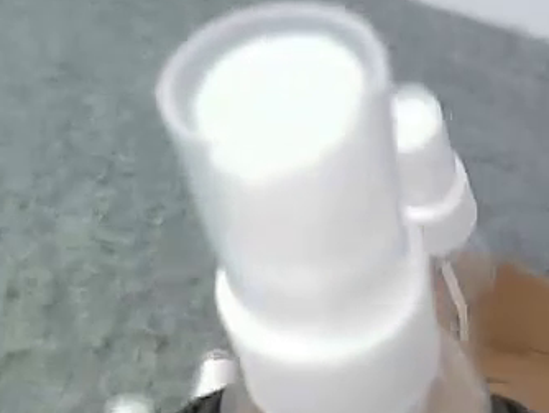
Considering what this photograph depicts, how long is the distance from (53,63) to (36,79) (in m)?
0.016

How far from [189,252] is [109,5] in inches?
8.20

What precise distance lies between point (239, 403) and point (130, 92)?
37.4 centimetres

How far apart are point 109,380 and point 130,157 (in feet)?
0.463

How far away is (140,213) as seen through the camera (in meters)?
0.413

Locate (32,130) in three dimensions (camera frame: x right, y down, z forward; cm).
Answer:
(-13.5, -4.1, 45.4)

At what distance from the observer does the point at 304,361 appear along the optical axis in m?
0.096

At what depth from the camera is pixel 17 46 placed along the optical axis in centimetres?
50.0

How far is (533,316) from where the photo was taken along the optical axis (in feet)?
1.108

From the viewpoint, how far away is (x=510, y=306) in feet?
1.119

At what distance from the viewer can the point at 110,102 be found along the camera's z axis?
1.526 ft

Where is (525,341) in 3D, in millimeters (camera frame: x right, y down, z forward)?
(122, 65, 347)

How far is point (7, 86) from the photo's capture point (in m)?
0.478

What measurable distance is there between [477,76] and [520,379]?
221mm

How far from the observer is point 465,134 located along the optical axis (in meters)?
0.457

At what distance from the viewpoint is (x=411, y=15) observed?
519 mm

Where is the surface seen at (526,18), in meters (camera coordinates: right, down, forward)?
(0.177, -0.132, 0.516)
